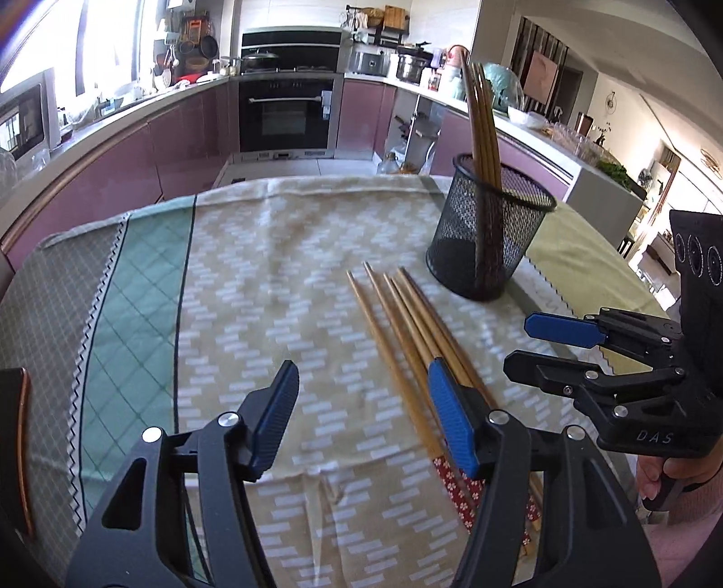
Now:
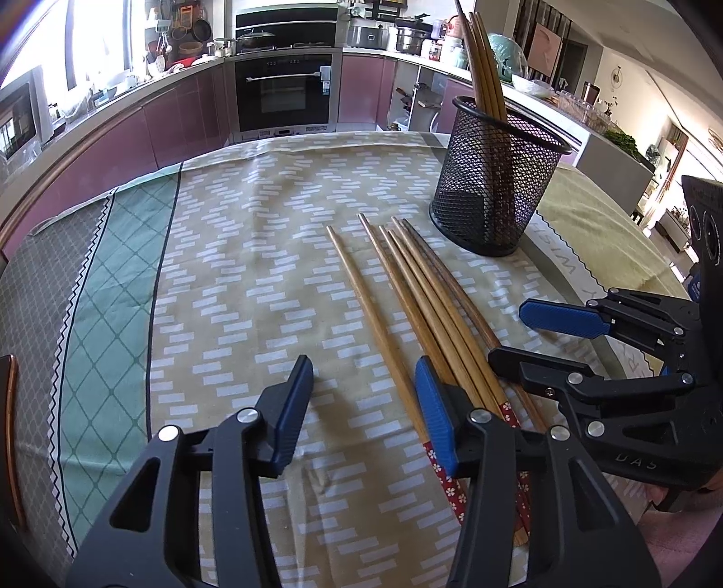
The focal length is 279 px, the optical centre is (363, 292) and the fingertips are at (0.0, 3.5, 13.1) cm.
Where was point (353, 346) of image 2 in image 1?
[360, 382]
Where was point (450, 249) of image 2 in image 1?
[443, 296]
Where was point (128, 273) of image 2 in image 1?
[148, 304]
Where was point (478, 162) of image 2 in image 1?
[472, 212]
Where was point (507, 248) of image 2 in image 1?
[495, 292]
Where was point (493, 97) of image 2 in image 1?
[490, 160]
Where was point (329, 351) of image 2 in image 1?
[340, 386]
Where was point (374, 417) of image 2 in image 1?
[378, 441]
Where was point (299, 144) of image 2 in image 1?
[307, 187]
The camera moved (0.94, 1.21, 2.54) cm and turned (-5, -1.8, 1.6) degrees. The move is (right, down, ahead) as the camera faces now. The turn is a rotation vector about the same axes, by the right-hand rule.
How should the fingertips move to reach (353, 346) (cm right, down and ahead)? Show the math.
Match in image 1: (360, 382)
Lens distortion: small
With the camera's turn undone = (360, 382) rotated by (5, 1.8, -1.6) degrees = (371, 356)
Disparity in x = 371 - 353 = 18 px
Pixels from centre = 371 - 363 = 8 px
Depth = (focal length * move right - pixels from centre * move ahead) / disparity = (279 * 0.94 - 8 * 2.54) / 18 = (262.26 - 20.32) / 18 = 241.94 / 18 = 13.4 cm
Right of the camera = (x - centre x) * depth / focal length = (353 - 363) * 13.4 / 279 = -0.5 cm
Down from the camera = (y - centre y) * depth / focal length = (346 - 292) * 13.4 / 279 = 2.6 cm
Offset = (right, down, depth) - fingertips = (-0.5, 2.6, 13.4) - (0.0, 3.5, 13.1) = (-0.5, -0.9, 0.3) cm
If I closed now, would that point be between the fingertips? maybe
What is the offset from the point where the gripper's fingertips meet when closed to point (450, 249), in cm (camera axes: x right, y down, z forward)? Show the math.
Match in image 1: (443, 296)
Lens distortion: too large to triangulate
Depth by eye ~ 18.8 cm
Right of the camera ~ 6.1 cm
Down from the camera ~ -3.0 cm
Offset = (right, down, depth) - fingertips = (6.1, -3.0, 18.8) - (0.0, 3.5, 13.1) = (6.1, -6.5, 5.7) cm
If I closed now, would that point be between the fingertips? no
